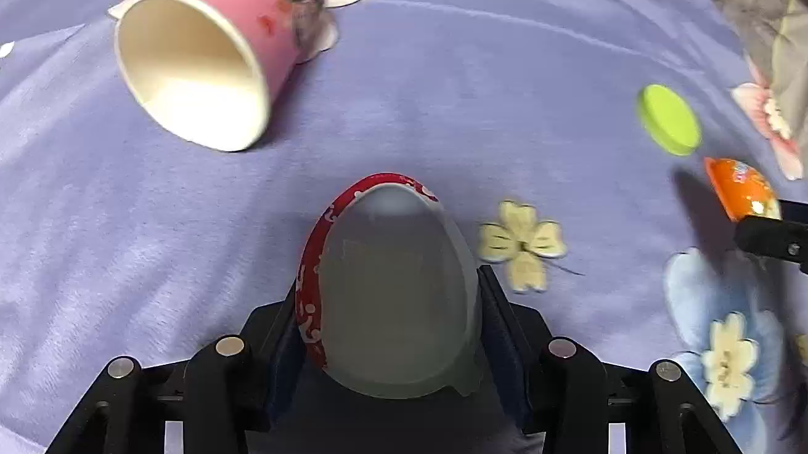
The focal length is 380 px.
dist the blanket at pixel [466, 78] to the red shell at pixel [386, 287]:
5 in
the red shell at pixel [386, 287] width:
2 in
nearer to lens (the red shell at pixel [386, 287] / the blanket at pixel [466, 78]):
The red shell
